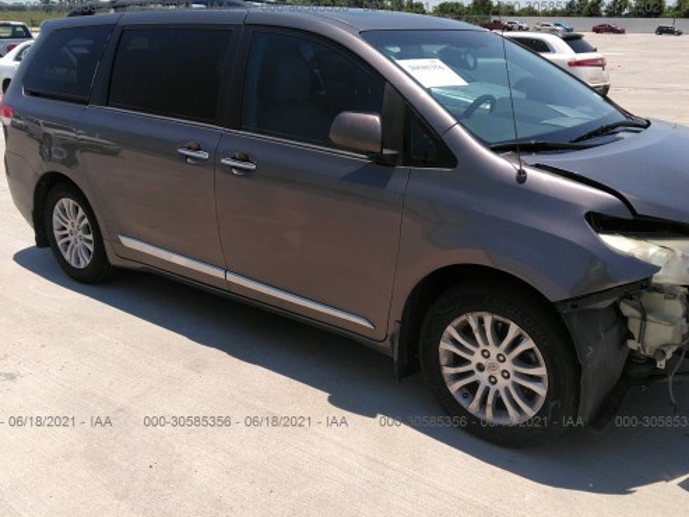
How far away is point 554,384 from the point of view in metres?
2.92

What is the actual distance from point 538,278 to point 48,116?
367cm

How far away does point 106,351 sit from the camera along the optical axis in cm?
419

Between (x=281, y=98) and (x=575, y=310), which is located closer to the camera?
(x=575, y=310)

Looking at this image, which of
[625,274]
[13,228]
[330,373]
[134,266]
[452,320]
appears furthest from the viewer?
[13,228]

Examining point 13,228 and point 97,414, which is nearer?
point 97,414

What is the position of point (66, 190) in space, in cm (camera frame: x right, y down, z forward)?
(-192, -47, 502)

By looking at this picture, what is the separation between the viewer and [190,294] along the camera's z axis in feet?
16.5

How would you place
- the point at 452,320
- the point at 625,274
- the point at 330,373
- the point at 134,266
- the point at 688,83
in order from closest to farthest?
1. the point at 625,274
2. the point at 452,320
3. the point at 330,373
4. the point at 134,266
5. the point at 688,83

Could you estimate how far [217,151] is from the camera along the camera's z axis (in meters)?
3.86

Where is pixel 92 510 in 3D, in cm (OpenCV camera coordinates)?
(-99, 99, 286)

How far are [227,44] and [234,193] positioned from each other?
843 millimetres

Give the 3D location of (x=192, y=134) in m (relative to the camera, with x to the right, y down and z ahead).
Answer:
(-0.85, -0.69, 4.01)

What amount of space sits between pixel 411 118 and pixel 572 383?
1.34 metres

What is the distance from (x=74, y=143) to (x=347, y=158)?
7.35 ft

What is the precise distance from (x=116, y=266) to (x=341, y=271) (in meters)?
2.07

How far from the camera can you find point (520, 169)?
295 cm

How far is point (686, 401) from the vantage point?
138 inches

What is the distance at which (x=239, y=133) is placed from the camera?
3.82m

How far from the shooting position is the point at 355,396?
144 inches

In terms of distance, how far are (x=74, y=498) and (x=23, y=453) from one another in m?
0.48

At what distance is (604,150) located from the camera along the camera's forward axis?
10.7 feet

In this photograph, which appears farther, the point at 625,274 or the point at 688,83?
the point at 688,83
